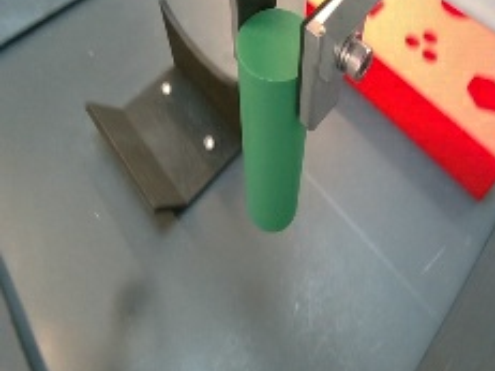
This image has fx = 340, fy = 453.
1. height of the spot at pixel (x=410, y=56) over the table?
5.0 cm
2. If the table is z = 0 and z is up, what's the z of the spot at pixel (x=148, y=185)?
3.0 cm
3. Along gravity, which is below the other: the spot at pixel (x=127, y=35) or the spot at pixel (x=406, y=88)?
The spot at pixel (x=127, y=35)
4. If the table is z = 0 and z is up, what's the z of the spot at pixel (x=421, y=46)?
5.0 cm
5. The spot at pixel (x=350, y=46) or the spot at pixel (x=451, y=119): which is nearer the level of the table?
The spot at pixel (x=451, y=119)
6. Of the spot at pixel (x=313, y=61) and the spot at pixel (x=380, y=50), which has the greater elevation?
The spot at pixel (x=313, y=61)
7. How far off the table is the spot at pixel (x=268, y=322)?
0.0 cm
